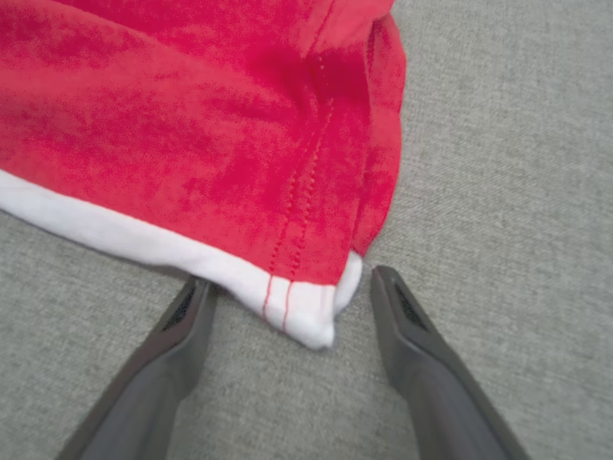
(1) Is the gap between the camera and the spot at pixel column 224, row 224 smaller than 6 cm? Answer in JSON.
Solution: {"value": false}
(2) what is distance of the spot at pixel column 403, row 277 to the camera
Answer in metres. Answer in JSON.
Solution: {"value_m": 0.104}
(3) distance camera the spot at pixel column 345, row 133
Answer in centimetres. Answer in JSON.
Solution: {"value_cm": 11.1}
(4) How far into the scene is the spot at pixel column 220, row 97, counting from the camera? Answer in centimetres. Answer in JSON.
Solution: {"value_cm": 11.6}
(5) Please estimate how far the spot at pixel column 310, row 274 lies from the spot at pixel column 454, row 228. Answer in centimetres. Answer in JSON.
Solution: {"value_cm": 4.6}
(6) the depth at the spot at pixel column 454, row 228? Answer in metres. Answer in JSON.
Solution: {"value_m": 0.112}
